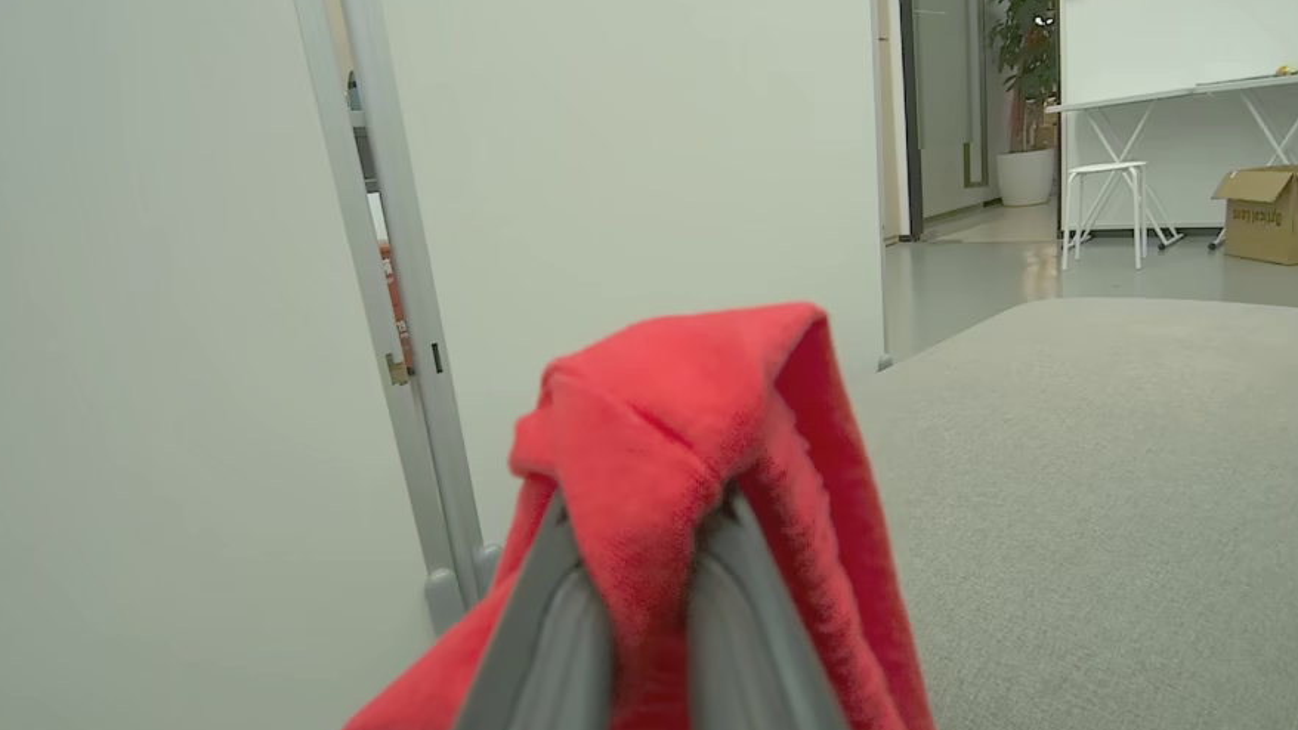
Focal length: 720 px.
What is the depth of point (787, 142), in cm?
117.1
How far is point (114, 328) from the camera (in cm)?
61.7
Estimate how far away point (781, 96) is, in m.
1.147
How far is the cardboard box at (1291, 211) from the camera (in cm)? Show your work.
Physical span ≈ 37.6 cm
Endpoints: (1289, 165), (1294, 264)
Apparent span = √((1294 − 1289)² + (264 − 165)²) = 99 px
Distance from the camera = focal length × physical span ÷ apparent span = 720 × 37.6 ÷ 99 = 273.5 cm
